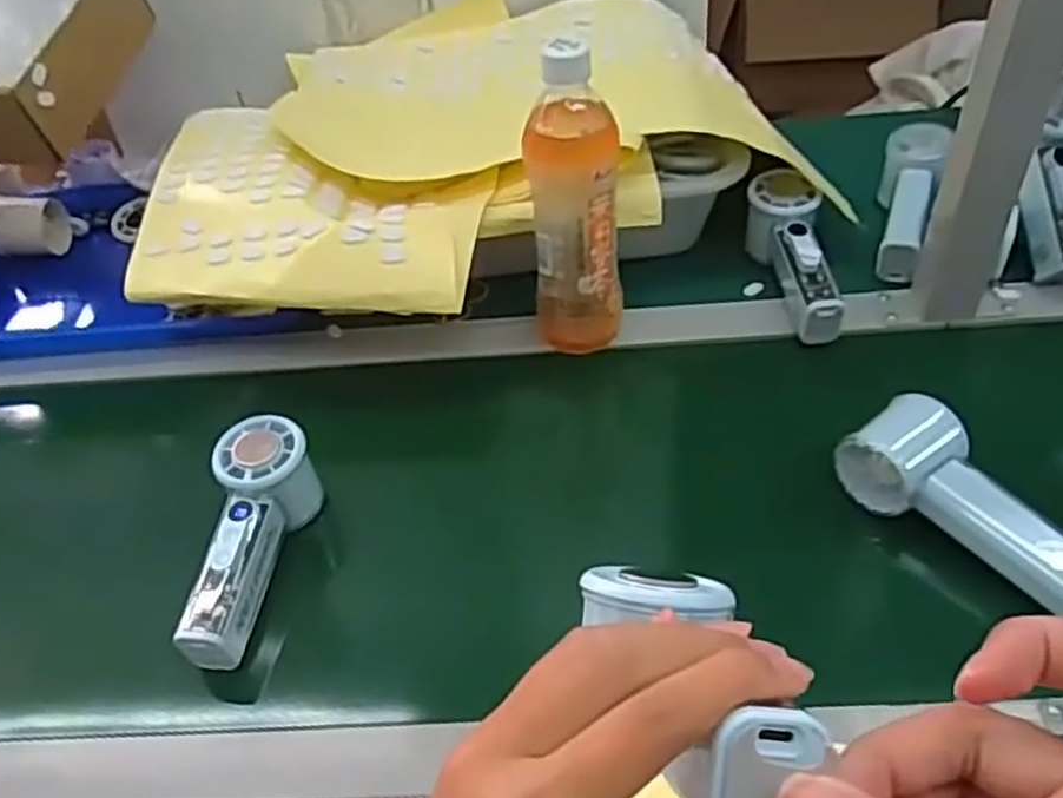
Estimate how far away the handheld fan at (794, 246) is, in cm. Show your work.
Edges: (773, 169), (808, 346)
True span ≈ 14.1 cm
Apparent span = √((808 − 773)² + (346 − 169)²) = 180 px
Focal length ≈ 880 px
Distance from the camera = focal length × true span / apparent span = 880 × 14.1 / 180 = 68.9 cm
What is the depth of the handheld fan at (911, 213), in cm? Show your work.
Edges: (926, 121), (879, 280)
True span ≈ 13.6 cm
Apparent span = √((926 − 879)² + (280 − 121)²) = 166 px
Distance from the camera = focal length × true span / apparent span = 880 × 13.6 / 166 = 72.1 cm
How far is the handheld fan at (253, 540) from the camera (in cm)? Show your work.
Edges: (281, 415), (225, 671)
True span ≈ 16.3 cm
Apparent span = √((281 − 225)² + (671 − 415)²) = 262 px
Distance from the camera = focal length × true span / apparent span = 880 × 16.3 / 262 = 54.7 cm
